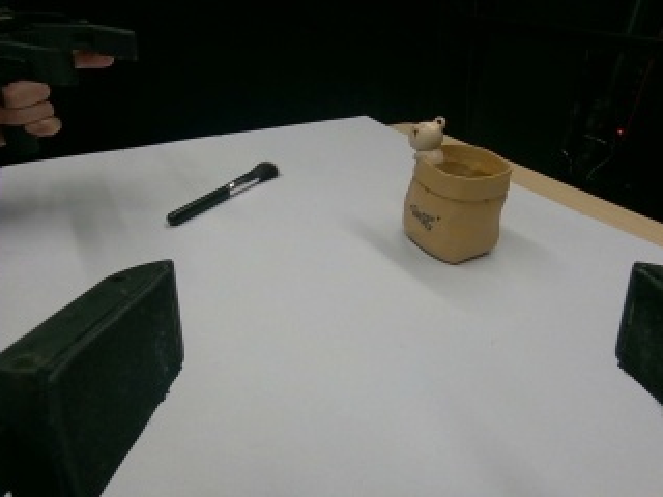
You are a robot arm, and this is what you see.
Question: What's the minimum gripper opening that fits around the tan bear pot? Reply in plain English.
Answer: Probably around 75 mm.

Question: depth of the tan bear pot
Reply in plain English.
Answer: Roughly 333 mm from the viewpoint.

